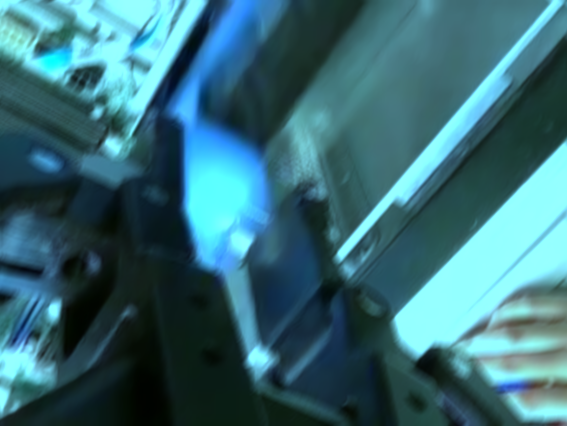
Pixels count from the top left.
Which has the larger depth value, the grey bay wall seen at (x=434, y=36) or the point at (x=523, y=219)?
The point at (x=523, y=219)

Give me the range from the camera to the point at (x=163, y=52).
19.5 cm

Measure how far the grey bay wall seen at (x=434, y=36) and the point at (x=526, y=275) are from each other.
20.1 cm

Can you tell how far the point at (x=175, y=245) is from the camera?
10.0 cm

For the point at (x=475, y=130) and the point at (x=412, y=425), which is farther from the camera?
The point at (x=475, y=130)

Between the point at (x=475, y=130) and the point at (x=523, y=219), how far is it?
23.8 cm

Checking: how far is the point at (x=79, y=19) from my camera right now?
31.6 cm

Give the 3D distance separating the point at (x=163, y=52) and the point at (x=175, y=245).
11.0 cm

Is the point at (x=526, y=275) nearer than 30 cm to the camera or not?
No

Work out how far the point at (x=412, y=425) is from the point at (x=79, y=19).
28.4 cm

